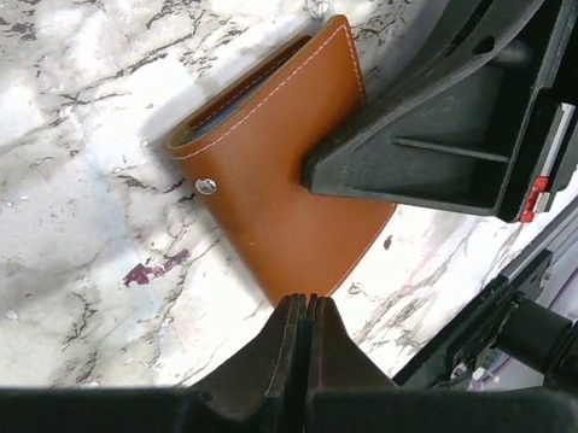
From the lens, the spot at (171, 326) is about 18.9 cm away.
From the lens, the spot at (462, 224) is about 33.7 cm away.
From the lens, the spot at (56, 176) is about 14.0 cm away.
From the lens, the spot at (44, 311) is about 15.2 cm away.
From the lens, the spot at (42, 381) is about 16.1 cm away.
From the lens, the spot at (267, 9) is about 16.4 cm away.
